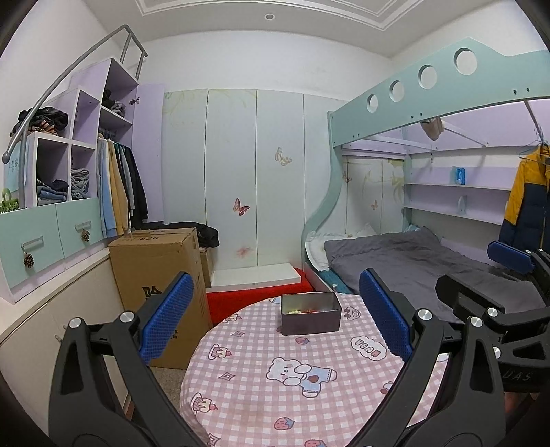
**For this image, is the camera closer to pixel (205,98) or not, when compared with pixel (402,216)? Write 1 for yes and 0 for no.**
1

**Calculate the distance from pixel (402,216) to pixel (201,43).**
2.58 m

**Please tell me whether pixel (450,216) or pixel (421,288) is farther from the camera.**
Pixel (450,216)

**Could you tell me how far apart pixel (421,288) and pixel (290,291) really are?**
0.86 m

